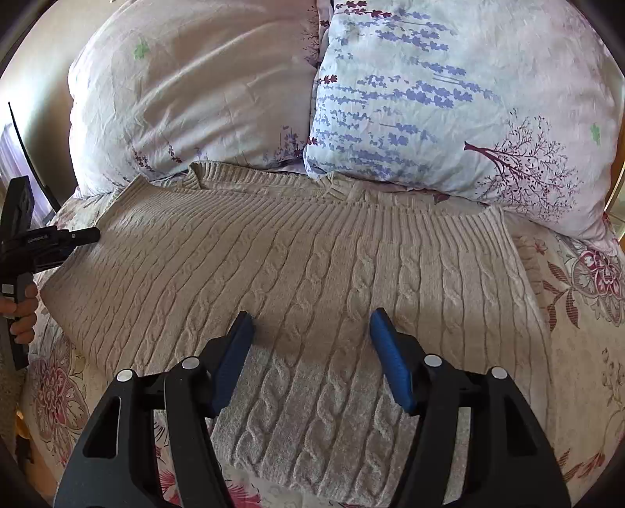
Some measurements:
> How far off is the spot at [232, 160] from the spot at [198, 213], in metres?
0.089 meters
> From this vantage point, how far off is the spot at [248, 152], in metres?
0.242 meters
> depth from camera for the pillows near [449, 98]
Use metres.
0.140 meters
